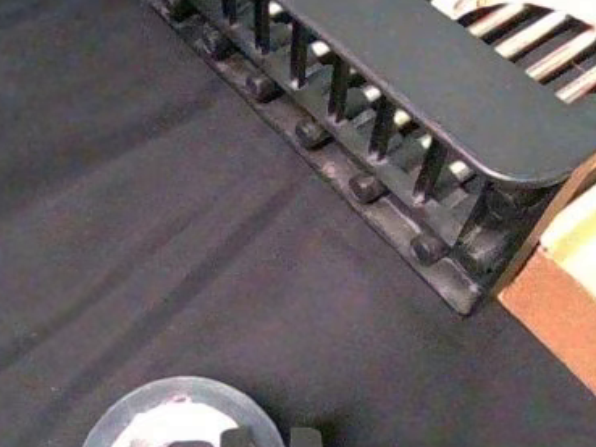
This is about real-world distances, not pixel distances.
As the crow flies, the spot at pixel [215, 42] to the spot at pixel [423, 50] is 130 mm.
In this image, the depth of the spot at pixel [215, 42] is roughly 268 mm.
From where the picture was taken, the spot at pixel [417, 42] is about 161 mm away.
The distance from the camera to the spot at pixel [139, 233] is 232 mm.
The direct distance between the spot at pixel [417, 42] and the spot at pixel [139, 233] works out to 123 mm.
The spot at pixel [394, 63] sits 158 mm from the camera.
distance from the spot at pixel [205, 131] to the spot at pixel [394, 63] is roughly 118 mm
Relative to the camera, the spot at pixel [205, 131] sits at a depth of 259 mm.
